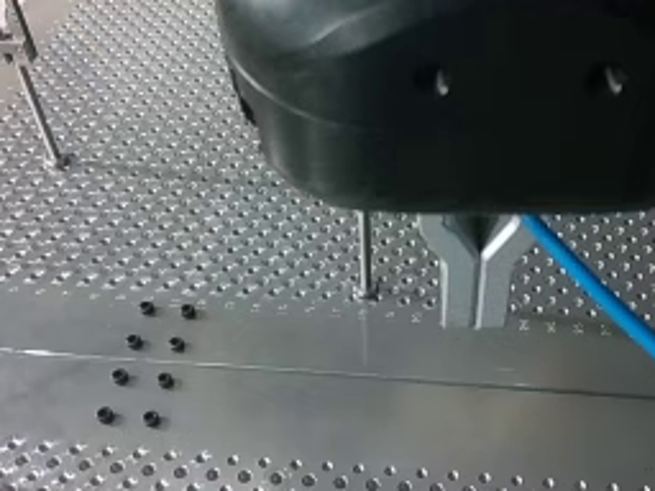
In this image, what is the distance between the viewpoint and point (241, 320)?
0.575m

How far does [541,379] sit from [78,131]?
1.539 ft

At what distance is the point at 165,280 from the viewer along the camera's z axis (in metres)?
0.607

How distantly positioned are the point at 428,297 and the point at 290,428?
0.476 ft

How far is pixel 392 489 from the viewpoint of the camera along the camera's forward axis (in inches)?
18.78

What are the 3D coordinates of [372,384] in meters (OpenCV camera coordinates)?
(0.031, 0.096, 0.530)

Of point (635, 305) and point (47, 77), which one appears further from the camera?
point (47, 77)

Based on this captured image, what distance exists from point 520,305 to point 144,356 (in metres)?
0.273

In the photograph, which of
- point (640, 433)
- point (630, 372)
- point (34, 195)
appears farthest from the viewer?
point (34, 195)

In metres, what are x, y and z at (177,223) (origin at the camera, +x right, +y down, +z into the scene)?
(-0.120, -0.017, 0.649)

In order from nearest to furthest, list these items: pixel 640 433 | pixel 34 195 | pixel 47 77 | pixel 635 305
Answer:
pixel 640 433 < pixel 635 305 < pixel 34 195 < pixel 47 77

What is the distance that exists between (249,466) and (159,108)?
388 millimetres

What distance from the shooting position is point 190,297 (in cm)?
59.4

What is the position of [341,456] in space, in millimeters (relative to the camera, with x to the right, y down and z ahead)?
(9, 135, 495)

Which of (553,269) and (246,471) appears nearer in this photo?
(246,471)

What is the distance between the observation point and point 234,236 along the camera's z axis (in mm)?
636

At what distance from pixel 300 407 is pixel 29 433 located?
0.564 feet

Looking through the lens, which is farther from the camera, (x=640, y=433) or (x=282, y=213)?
(x=282, y=213)

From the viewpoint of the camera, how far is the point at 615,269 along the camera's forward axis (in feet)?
1.938

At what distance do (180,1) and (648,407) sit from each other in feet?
2.157

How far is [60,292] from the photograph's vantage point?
1.982 feet

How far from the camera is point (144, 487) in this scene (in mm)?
490

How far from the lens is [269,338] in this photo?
563 millimetres
